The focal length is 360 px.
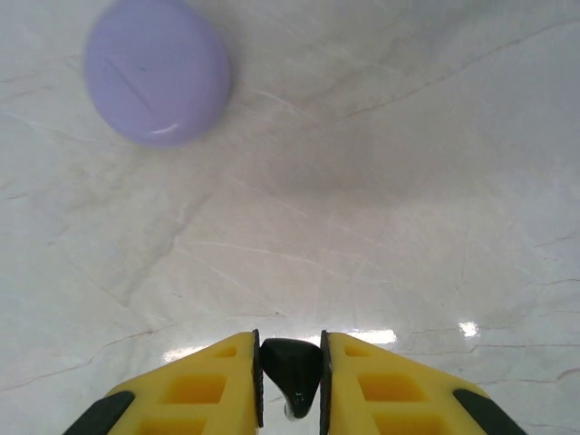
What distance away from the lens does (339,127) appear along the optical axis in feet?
0.43

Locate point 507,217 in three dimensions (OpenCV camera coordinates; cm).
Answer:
(8.1, 0.0, 13.0)

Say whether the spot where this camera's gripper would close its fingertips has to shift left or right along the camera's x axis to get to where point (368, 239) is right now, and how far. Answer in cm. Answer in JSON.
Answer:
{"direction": "right", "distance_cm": 3.1}

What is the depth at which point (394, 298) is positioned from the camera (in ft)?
0.47

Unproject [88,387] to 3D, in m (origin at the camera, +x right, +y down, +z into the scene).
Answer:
(-0.095, 0.081, 0.170)

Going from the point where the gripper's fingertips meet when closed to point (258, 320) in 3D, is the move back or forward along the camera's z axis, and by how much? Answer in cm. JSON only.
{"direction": "forward", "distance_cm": 5.8}

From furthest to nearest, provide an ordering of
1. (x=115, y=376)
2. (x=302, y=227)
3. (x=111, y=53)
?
1. (x=115, y=376)
2. (x=302, y=227)
3. (x=111, y=53)

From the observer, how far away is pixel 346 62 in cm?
12.5

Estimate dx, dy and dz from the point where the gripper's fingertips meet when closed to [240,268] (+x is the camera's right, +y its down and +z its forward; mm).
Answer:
(-20, -14, 54)

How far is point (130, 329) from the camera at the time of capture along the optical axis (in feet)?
0.53

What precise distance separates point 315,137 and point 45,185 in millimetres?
115

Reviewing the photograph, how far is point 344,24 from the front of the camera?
12.3 centimetres

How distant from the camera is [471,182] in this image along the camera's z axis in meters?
0.13

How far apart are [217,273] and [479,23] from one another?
132mm

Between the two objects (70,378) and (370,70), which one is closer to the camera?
(370,70)

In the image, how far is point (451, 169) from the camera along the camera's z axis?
0.13 meters

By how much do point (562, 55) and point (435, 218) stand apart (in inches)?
2.62

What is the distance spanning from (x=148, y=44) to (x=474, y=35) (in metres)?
0.11

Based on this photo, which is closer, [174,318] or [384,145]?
[384,145]

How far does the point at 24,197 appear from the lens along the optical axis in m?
0.15

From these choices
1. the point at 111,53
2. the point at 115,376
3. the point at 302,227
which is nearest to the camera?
the point at 111,53

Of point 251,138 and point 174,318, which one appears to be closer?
point 251,138

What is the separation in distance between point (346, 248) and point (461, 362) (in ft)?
0.22

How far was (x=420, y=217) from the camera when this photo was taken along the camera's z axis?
0.439ft

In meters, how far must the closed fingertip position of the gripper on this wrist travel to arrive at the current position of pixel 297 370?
0.01

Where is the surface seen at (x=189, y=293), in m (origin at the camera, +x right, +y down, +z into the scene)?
(-0.041, 0.032, 0.152)

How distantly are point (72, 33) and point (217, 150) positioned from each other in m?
0.07
